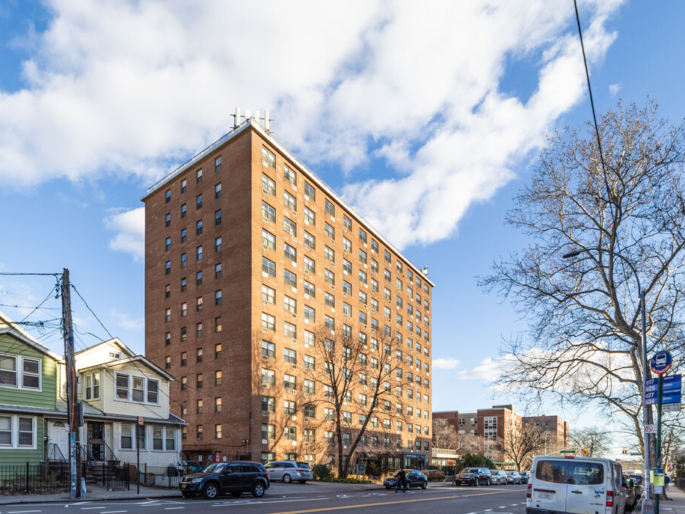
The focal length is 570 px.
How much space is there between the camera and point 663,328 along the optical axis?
2659 cm

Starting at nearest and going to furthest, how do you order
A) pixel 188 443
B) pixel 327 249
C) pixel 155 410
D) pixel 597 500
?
pixel 597 500 < pixel 155 410 < pixel 188 443 < pixel 327 249

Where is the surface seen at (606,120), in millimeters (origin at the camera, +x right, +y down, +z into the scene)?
(11011, -5680, 24266)

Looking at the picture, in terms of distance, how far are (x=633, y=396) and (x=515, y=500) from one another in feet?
25.7

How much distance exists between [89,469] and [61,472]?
1.32 metres

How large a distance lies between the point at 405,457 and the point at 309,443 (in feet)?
81.9

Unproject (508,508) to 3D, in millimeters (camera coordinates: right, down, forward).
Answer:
(6637, 10094, 23228)

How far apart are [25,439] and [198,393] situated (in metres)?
23.8

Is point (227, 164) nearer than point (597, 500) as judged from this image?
No

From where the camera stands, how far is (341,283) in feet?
211

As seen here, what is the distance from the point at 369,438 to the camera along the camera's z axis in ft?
210

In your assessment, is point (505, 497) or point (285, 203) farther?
point (285, 203)

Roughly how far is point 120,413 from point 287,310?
21988mm

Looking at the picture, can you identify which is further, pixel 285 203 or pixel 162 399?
pixel 285 203

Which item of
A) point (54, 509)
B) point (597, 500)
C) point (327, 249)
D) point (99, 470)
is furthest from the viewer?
point (327, 249)

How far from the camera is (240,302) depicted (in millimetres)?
49496

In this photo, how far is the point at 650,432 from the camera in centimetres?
1857

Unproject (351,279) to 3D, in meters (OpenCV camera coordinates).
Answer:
(0.97, 2.62, 66.95)

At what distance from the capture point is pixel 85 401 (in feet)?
111

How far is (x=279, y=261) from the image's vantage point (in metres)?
53.3

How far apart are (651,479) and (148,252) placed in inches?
2158

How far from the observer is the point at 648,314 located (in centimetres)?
2639

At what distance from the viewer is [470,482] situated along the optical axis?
5183cm
